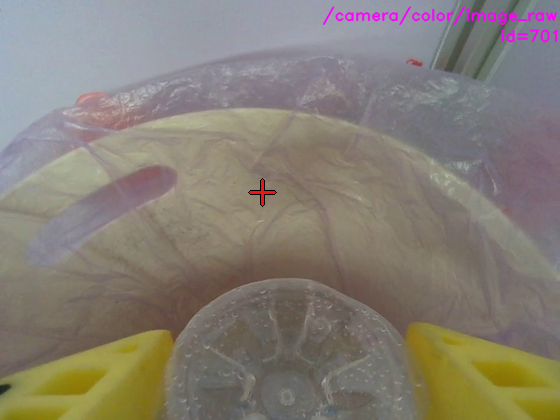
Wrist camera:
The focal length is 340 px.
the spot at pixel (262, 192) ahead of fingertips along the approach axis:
5.3 in.
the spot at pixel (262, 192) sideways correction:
Left: 0.6 in.
